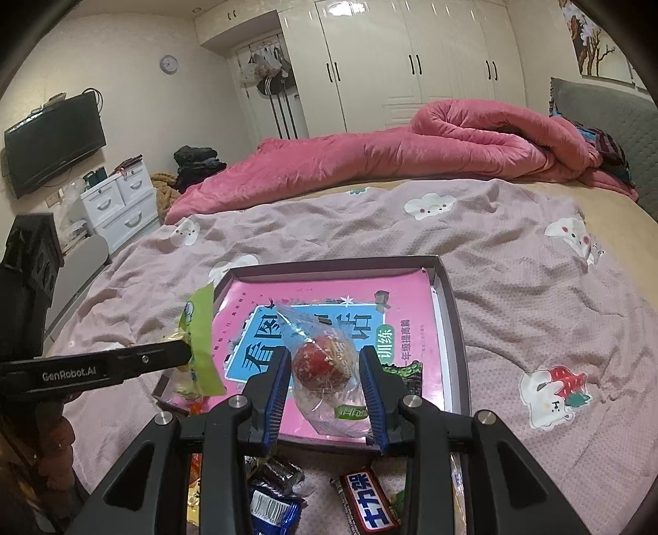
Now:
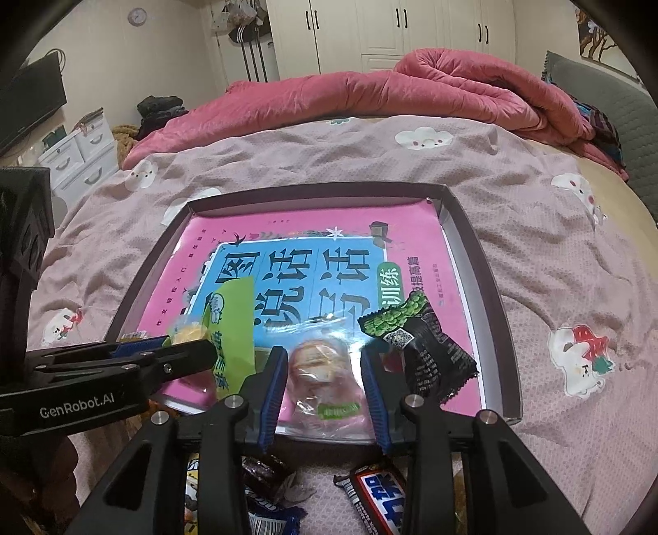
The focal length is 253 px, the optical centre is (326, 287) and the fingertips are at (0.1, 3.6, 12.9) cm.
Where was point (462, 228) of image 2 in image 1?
[447, 294]
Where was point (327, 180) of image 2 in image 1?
[343, 255]
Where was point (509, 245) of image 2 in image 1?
[488, 304]
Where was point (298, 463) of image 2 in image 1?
[306, 468]
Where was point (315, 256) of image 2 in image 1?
[330, 319]
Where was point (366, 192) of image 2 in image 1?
[373, 265]
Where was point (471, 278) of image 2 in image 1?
[449, 335]
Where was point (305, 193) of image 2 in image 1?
[326, 266]
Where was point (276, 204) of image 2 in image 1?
[303, 275]
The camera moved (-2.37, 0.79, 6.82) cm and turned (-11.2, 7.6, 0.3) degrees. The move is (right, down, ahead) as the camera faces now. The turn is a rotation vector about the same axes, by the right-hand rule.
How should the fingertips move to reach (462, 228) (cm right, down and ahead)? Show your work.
Match in image 1: (447, 294)
Lens distortion: too large to triangulate
Depth ≈ 19.7 cm
Right of the camera ≈ 12.1 cm
Down from the camera ≈ -5.3 cm
From the fingertips = (right, down, depth) − fingertips = (12.1, -5.3, 19.7) − (0.1, 3.6, 12.9) = (12.0, -8.9, 6.8) cm
Between the fingers? no
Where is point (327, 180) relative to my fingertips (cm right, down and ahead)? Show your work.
Match in image 1: (343, 255)
Lens distortion: too large to triangulate
Depth ≈ 28.5 cm
Right of the camera ≈ 0.1 cm
Down from the camera ≈ -12.9 cm
From the fingertips = (right, down, depth) − fingertips = (0.1, -12.9, 28.5) − (0.1, 3.6, 12.9) = (0.0, -16.5, 15.6) cm
Between the fingers? no
